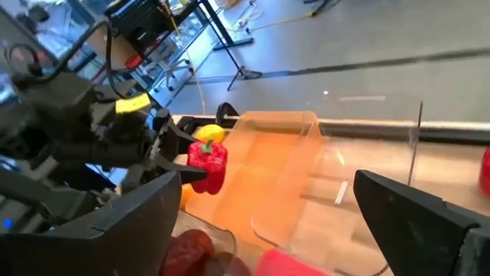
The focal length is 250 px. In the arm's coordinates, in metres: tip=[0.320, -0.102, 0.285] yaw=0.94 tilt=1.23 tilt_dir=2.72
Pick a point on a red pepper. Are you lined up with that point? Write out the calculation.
Red pepper: pixel (208, 154)
Where the gripper would land, going straight down: below the picture
Offset right in the picture ≈ -0.155 m
Offset up in the picture ≈ 0.188 m
Picture right, in the arm's axes = (cos(yaw), sin(yaw)) = (cos(0.94), sin(0.94)) = (0.590, 0.808)
Picture up, in the arm's axes = (-sin(yaw), cos(yaw)) = (-0.808, 0.590)
Move = offset right × picture right + offset up × picture up = -0.155 × (0.590, 0.808) + 0.188 × (-0.808, 0.590) = (-0.243, -0.014) m
Target = tip + move = (0.320, -0.102) + (-0.243, -0.014) = (0.077, -0.116) m
Distance to move = √((-0.243)² + (-0.014)²) = 0.243 m
Lined up (within 0.02 m)? 0.243 ≥ 0.02, so no
